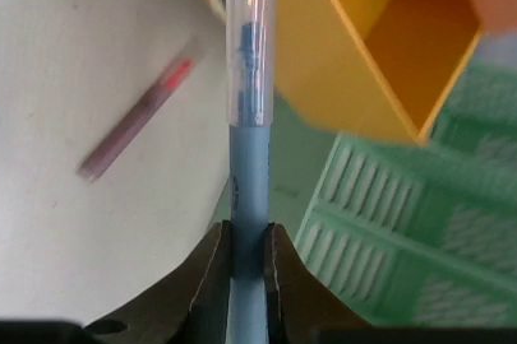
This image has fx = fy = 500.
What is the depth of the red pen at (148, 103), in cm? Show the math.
Real span ~ 12.0 cm
Edge pixels: (84, 177), (199, 46)
Apparent span = sqrt((199 - 84)**2 + (177 - 46)**2) = 174 px
Depth = focal length * real span / apparent span = 500 * 12.0 / 174 = 34.5 cm
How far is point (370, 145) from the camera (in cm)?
48.9
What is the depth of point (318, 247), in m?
0.481
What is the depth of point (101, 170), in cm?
32.0
